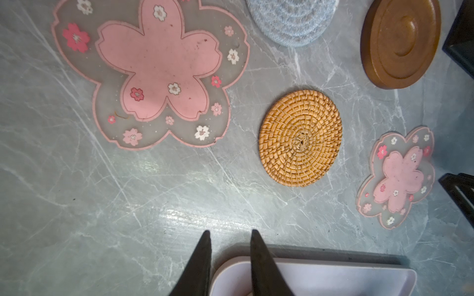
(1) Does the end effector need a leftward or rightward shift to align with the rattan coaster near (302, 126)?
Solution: Right.
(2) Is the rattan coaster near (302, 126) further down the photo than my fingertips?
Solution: No.
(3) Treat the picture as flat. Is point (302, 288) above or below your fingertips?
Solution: Below.
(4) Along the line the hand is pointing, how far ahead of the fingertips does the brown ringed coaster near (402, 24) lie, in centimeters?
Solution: Approximately 16.9 centimeters.
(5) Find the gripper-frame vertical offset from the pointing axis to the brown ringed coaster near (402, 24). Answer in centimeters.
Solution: Up by 11.9 centimeters.
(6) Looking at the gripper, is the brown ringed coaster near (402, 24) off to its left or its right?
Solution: Right.
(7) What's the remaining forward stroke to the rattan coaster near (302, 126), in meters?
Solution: Approximately 0.114 meters.
